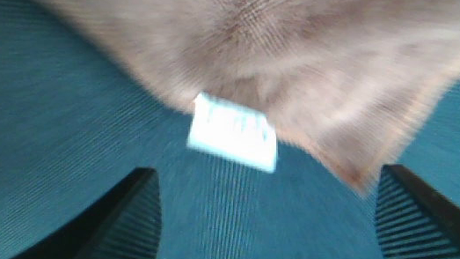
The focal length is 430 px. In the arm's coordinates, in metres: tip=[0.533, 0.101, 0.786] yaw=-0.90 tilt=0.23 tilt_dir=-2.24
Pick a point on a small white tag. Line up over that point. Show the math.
Small white tag: pixel (232, 131)
Going straight down, the gripper lands at: (258, 88)
Error right in the image: about -0.010 m
Error up in the image: about -0.020 m
Image right, in the arm's axes = (cos(yaw), sin(yaw)) = (cos(-0.90), sin(-0.90)) = (0.622, -0.783)
Image up, in the arm's axes = (-sin(yaw), cos(yaw)) = (0.783, 0.622)
Move = error right * image right + error up * image up = -0.010 * (0.622, -0.783) + (-0.020) * (0.783, 0.622) = (-0.022, -0.005) m
New position = tip + move = (0.533, 0.101) + (-0.022, -0.005) = (0.511, 0.096) m
Distance to move = sqrt((-0.022)^2 + (-0.005)^2) = 0.023 m
Lined up before moving (within 0.02 m)? 0.023 >= 0.02, so no
